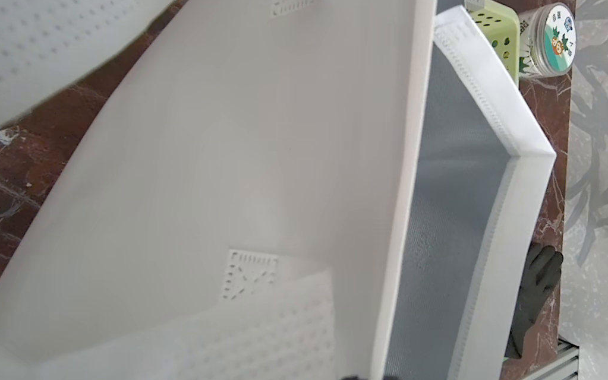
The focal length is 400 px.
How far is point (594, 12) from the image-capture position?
0.641 meters

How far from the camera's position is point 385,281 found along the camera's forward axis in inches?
3.22

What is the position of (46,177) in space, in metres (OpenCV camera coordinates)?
(-0.177, -0.010, 0.317)

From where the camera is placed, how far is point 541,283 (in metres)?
0.589

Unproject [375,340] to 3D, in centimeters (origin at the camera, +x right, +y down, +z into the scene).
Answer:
(1.6, 3.0, 8.4)

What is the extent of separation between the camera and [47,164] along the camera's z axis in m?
0.317

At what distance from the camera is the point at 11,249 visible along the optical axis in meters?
0.313

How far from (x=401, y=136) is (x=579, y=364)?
853mm

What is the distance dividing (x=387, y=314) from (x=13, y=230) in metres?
0.314

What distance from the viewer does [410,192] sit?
84 millimetres

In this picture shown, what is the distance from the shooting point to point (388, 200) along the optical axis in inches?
3.58

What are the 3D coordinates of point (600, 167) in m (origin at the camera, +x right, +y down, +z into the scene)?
(0.539, -0.037, 0.644)

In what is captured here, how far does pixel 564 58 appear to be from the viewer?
45.9 cm

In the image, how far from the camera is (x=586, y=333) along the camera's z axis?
679mm
